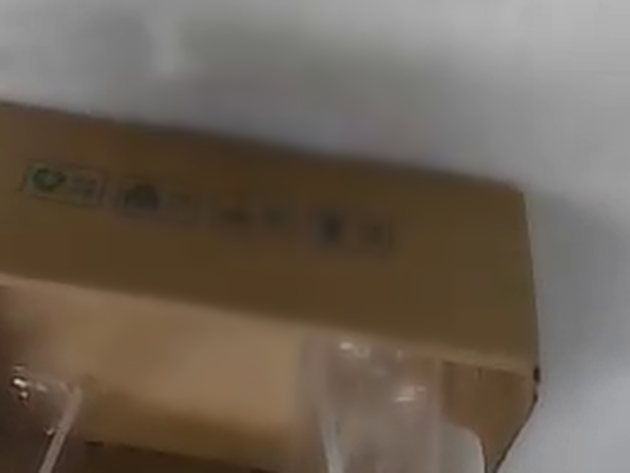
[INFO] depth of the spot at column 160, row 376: 39.1 cm
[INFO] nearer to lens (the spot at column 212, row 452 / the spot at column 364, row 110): the spot at column 364, row 110
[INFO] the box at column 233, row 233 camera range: 28.2 cm
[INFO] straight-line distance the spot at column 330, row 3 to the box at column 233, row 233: 6.4 cm
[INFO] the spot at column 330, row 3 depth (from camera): 26.0 cm
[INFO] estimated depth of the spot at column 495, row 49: 26.9 cm
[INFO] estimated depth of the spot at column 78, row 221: 27.4 cm
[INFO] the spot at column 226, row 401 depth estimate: 40.1 cm
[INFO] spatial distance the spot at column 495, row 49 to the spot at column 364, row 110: 3.8 cm
